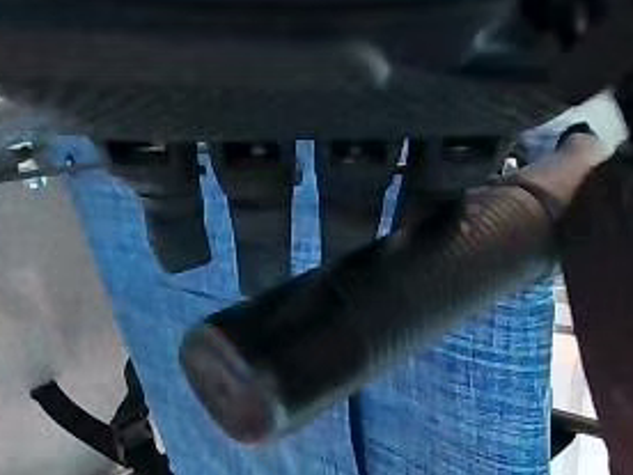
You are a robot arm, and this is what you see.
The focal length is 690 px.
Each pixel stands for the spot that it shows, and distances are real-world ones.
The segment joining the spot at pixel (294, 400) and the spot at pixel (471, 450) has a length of nineteen centimetres.
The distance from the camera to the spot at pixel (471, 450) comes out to twenty-eight centimetres.
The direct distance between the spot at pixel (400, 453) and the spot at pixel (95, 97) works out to twenty-nine centimetres.
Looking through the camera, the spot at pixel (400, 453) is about thirty-two centimetres away.
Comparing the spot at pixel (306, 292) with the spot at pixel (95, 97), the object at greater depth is the spot at pixel (306, 292).
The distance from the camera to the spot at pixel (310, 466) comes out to thirty-nine centimetres.
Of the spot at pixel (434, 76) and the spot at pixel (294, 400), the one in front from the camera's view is the spot at pixel (434, 76).
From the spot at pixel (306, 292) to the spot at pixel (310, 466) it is thirty centimetres.
